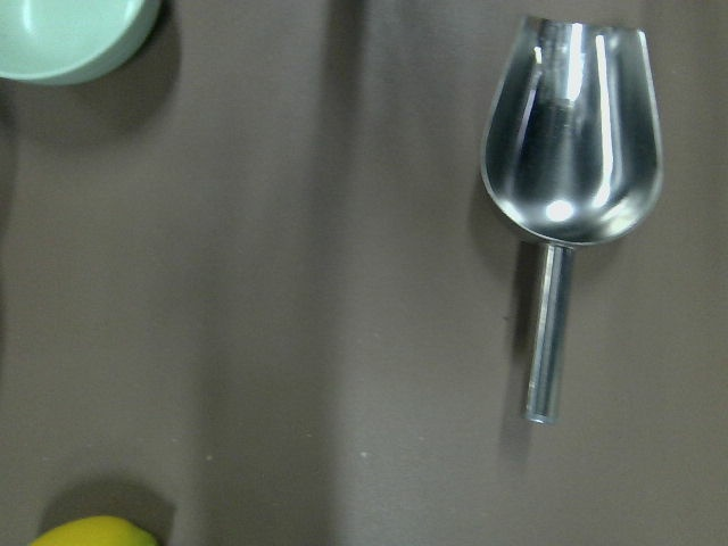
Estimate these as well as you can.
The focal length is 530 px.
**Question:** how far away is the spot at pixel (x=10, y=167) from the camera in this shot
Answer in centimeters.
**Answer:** Its depth is about 33.7 cm.

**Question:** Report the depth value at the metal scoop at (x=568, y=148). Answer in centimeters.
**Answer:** Somewhere near 30.0 cm.

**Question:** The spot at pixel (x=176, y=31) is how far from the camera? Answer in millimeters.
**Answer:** Roughly 334 mm.

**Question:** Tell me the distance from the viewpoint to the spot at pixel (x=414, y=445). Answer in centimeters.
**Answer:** I'd say 32.7 cm.

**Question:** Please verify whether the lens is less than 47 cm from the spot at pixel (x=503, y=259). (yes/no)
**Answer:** Yes.

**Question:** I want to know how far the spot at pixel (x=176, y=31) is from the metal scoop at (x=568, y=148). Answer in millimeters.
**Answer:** 252 mm

